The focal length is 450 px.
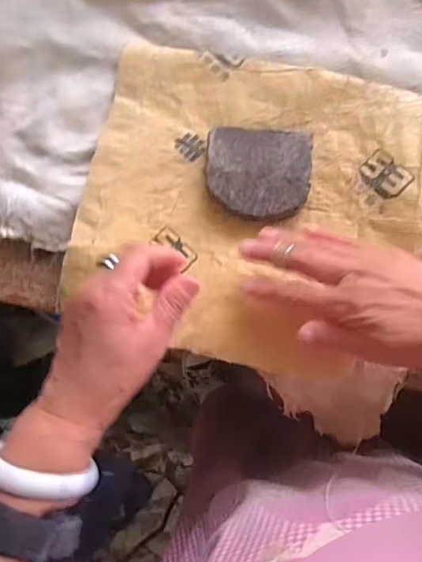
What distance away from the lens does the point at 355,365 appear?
369 mm

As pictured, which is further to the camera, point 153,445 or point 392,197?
point 153,445

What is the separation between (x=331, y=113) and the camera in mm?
396

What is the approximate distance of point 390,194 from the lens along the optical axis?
373 millimetres

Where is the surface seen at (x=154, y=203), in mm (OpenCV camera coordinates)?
(-51, -69, 406)

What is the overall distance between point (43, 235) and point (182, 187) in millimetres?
136

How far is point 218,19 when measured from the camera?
426mm

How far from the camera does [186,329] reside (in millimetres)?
380

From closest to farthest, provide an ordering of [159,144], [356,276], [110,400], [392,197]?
[110,400] → [356,276] → [392,197] → [159,144]

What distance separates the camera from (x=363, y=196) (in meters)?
0.38

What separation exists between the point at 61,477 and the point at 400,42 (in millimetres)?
434

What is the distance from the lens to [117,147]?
412 millimetres

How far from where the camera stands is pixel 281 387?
0.38 metres

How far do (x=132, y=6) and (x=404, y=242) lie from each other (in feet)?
1.11

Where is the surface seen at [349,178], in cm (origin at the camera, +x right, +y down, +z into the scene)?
(11.8, -8.8, 38.5)

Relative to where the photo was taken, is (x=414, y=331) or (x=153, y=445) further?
(x=153, y=445)

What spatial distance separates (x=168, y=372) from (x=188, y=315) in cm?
85.9

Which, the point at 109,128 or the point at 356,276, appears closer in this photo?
the point at 356,276

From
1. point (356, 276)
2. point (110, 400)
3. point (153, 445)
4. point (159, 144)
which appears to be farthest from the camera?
point (153, 445)

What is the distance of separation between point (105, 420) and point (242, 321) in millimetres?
136

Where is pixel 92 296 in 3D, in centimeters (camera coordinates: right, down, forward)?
(-7.3, 1.0, 27.7)

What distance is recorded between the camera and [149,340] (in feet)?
0.96

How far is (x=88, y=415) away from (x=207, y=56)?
0.33 metres
